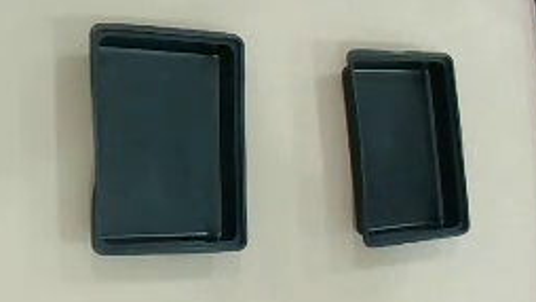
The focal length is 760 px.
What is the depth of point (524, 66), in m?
0.823
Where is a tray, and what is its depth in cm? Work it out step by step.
Location: (169, 178)
Edge pixels: (167, 29), (170, 251)
Size in pixels = √((170 − 167)² + (251 − 29)²) = 222 px
Actual size ≈ 19.0 cm
Depth = focal length × actual size ÷ size in pixels = 760 × 19.0 ÷ 222 = 65.0 cm
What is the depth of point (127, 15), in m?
0.644
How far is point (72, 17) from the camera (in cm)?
62.6
